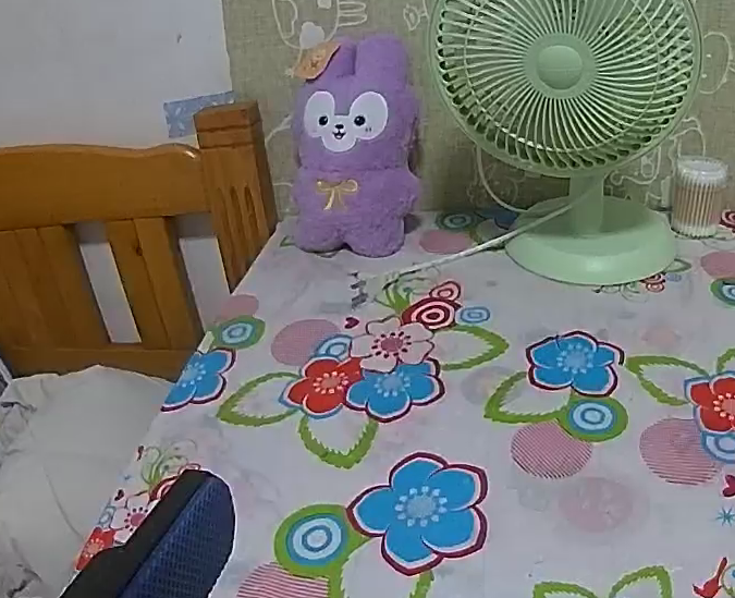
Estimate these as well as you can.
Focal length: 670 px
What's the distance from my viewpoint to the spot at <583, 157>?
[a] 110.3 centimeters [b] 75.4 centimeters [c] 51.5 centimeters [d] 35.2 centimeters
c
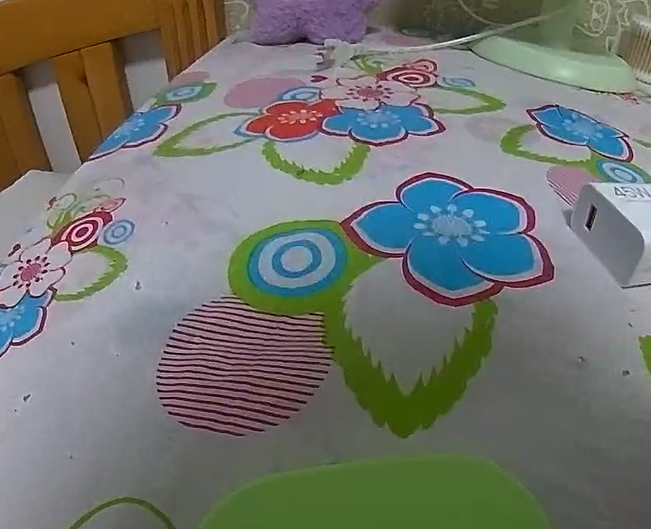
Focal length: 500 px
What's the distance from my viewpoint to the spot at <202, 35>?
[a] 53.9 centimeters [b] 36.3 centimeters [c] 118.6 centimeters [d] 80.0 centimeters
a
